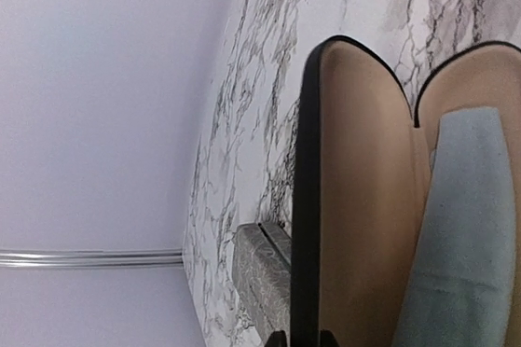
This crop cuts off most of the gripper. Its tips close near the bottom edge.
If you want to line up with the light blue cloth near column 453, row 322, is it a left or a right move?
Right.
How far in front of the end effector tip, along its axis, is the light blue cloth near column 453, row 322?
About 0.6 cm.
